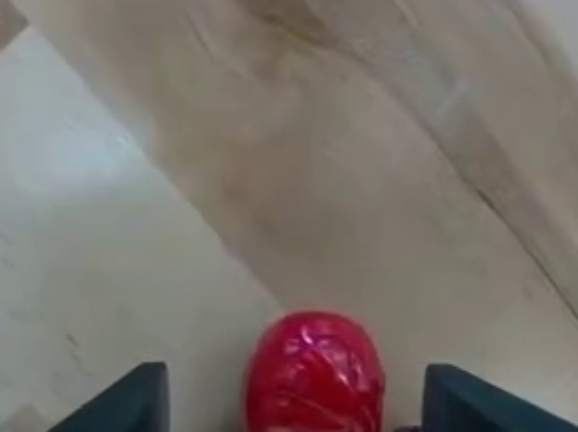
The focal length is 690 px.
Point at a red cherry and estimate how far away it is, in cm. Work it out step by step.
Pixel: (316, 371)
Opposite edges: (246, 396), (382, 396)
Size in pixels = 382 − 246 = 136 px
Actual size ≈ 2.2 cm
Distance from the camera = focal length × actual size ÷ size in pixels = 690 × 2.2 ÷ 136 = 11.2 cm
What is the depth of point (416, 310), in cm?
12.4
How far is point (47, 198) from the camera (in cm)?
11.4
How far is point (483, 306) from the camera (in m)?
0.12
